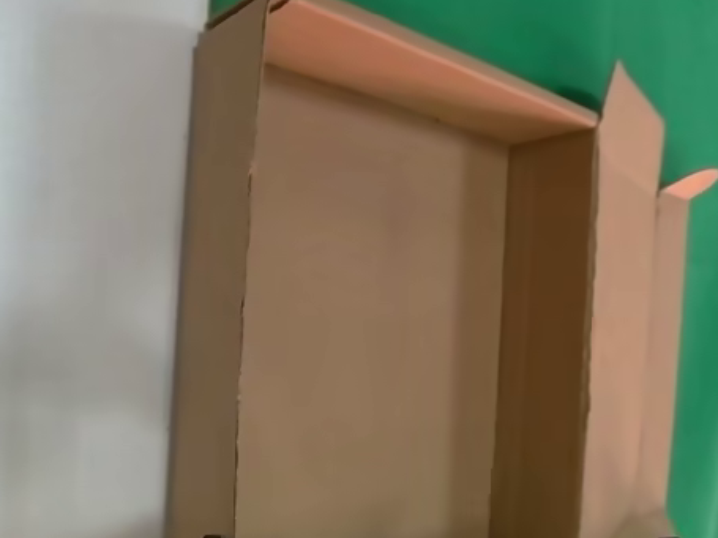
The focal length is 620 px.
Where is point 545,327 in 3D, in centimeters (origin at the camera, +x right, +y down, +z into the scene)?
(9.6, 3.0, 31.4)

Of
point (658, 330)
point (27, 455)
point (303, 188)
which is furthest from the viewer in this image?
point (658, 330)

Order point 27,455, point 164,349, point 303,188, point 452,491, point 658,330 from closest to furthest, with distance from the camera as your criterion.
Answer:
point 27,455 → point 164,349 → point 303,188 → point 452,491 → point 658,330

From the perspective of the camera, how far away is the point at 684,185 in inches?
17.13

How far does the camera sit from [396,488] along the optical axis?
28.6 cm

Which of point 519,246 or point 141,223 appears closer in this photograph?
point 141,223

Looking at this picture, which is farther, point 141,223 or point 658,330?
point 658,330

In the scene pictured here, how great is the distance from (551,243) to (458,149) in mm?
68

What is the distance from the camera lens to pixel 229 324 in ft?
0.627

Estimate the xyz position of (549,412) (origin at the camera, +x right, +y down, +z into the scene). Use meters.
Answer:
(0.098, 0.074, 0.310)

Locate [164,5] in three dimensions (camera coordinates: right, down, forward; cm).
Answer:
(-6.6, -8.9, 21.6)

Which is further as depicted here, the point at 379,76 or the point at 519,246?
the point at 519,246

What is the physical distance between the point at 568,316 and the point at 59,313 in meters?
0.226

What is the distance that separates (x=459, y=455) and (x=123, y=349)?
18.3cm

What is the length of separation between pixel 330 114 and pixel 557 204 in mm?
128

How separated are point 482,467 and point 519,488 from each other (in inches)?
0.88

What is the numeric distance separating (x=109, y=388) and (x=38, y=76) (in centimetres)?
9.9

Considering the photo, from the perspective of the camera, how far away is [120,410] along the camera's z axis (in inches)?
8.14

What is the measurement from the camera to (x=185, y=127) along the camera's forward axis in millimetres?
221

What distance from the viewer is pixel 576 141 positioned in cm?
30.1

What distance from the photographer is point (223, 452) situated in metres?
0.188

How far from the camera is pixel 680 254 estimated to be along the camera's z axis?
46.2cm

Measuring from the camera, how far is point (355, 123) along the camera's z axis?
264 mm
